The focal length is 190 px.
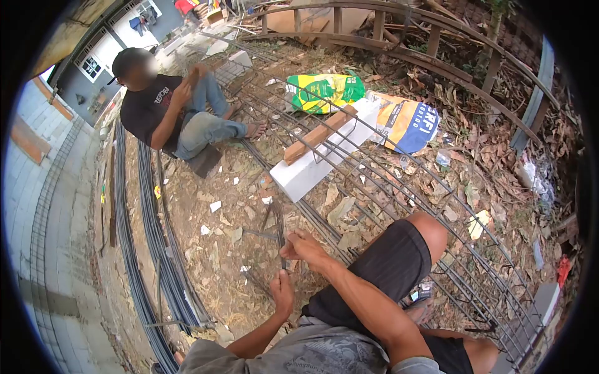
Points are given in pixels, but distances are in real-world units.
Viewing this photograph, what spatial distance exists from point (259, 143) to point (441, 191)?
98.9 centimetres

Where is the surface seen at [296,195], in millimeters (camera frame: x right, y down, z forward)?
(-5, -11, 815)

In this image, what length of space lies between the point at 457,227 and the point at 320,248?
0.684m

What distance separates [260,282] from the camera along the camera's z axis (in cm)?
78.1

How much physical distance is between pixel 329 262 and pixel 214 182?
2.946 feet

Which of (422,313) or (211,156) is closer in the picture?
(422,313)

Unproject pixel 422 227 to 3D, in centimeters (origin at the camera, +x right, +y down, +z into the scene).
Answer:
(24.9, 6.0, 32.0)

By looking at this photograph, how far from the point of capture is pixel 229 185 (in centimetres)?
104.4

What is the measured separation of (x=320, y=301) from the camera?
0.467m

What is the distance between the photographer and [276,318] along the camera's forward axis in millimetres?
458

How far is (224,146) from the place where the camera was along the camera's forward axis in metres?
1.123

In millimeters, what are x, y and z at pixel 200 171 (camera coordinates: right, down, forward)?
(-584, -158, 1044)

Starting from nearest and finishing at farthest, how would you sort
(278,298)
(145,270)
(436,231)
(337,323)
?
(436,231) → (337,323) → (278,298) → (145,270)

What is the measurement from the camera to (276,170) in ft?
2.420

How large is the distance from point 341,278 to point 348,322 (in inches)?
5.56

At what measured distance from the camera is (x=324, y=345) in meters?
0.291

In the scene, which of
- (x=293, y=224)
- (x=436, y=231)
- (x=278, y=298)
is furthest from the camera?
(x=293, y=224)

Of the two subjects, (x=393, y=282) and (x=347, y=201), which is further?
(x=347, y=201)

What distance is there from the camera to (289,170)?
0.727 meters

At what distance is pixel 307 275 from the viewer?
2.529 ft

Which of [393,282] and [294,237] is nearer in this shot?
[393,282]

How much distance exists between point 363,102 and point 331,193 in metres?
0.458

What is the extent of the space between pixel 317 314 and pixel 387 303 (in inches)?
7.94
